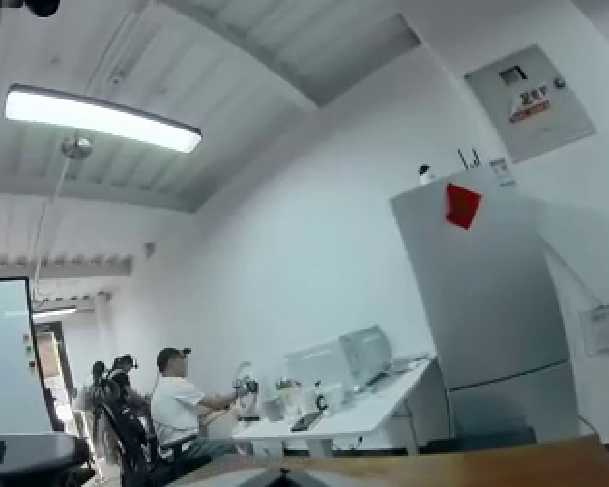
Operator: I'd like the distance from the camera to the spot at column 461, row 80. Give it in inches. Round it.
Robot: 62 inches
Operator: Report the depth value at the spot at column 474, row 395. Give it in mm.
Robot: 959 millimetres
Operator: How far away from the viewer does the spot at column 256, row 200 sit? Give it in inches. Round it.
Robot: 104 inches
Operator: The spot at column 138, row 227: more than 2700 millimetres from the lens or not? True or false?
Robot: true
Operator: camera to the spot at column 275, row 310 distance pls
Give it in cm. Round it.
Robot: 232 centimetres
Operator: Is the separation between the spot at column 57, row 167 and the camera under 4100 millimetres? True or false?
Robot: true
